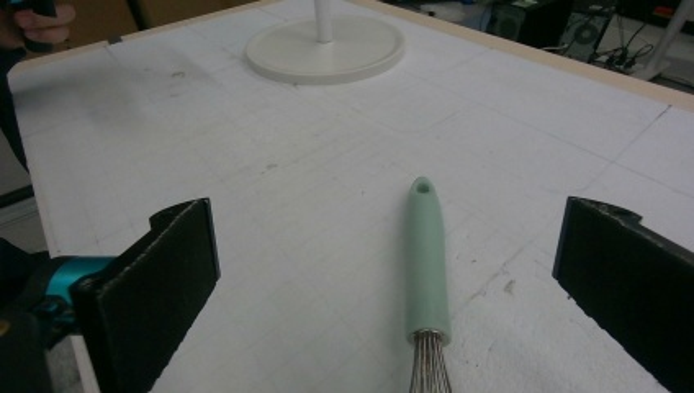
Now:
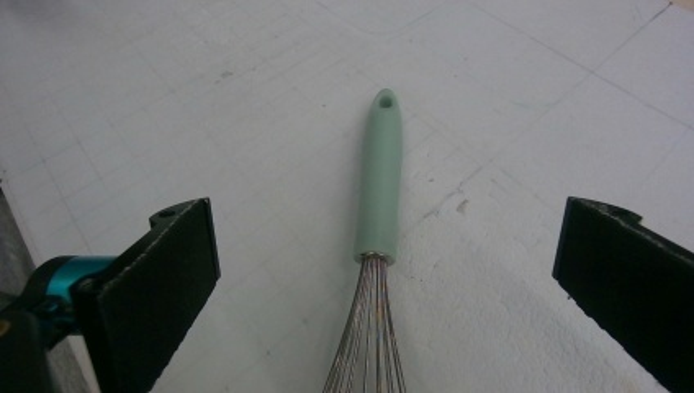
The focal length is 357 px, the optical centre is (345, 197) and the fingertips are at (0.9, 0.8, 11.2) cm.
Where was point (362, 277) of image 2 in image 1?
[418, 358]
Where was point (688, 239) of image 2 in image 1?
out of view
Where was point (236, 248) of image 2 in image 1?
[279, 328]
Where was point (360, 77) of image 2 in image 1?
[395, 168]
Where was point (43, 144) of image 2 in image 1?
[98, 227]
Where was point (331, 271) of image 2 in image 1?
[380, 354]
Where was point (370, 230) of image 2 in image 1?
[422, 306]
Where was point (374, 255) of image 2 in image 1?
[429, 332]
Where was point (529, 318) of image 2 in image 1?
out of view
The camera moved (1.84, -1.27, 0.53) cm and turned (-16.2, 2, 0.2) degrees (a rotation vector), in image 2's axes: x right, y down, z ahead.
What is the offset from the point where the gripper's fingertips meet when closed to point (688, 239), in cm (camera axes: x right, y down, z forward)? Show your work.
Same point in image 1: out of view, so can't triangulate
Depth by eye ~ 18.3 cm
Right of the camera = (x - centre x) * depth / focal length = (688 - 345) * 18.3 / 357 = 17.6 cm
Down from the camera = (y - centre y) * depth / focal length = (239 - 197) * 18.3 / 357 = 2.2 cm
From the fingertips = (right, down, depth) - fingertips = (17.6, 2.2, 18.3) - (0.9, 0.8, 11.2) = (16.7, 1.4, 7.1) cm
Is that point where the fingertips would close? no
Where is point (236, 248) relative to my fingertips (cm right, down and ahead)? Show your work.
Same point in image 1: (279, 328)
Lens distortion: small
Corrected for the turn = (279, 328) rotated by (16.2, -2, -0.2) degrees = (271, 222)
Parallax in x = 271 - 236 = 35 px
Pixels from centre = 271 - 345 = -74 px
Depth = (focal length * move right - pixels from centre * move ahead) / parallax = (357 * 1.84 - (-74) * 0.53) / 35 = (656.88 - (-39.22)) / 35 = 696.1 / 35 = 19.9 cm
Right of the camera = (x - centre x) * depth / focal length = (236 - 345) * 19.9 / 357 = -6.1 cm
Down from the camera = (y - centre y) * depth / focal length = (248 - 197) * 19.9 / 357 = 2.8 cm
From the fingertips = (right, down, depth) - fingertips = (-6.1, 2.8, 19.9) - (0.9, 0.8, 11.2) = (-7.0, 2.0, 8.7) cm
Is that point where the fingertips would close? no
